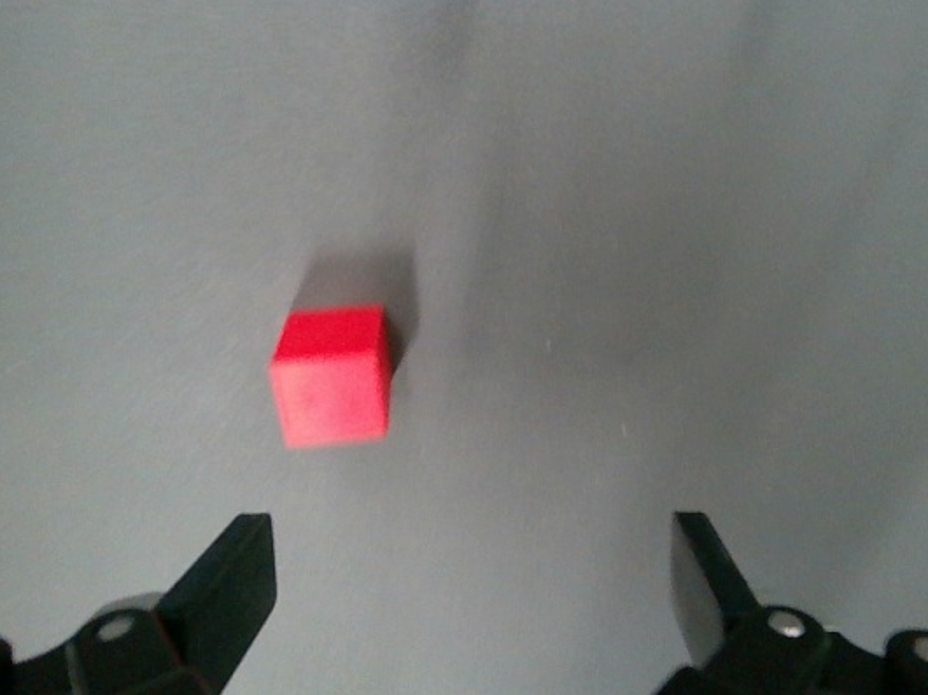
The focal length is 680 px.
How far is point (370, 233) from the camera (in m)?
0.24
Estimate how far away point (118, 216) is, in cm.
23.2
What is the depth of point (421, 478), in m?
0.30
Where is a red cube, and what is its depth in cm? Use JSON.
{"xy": [330, 366], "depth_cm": 22.3}
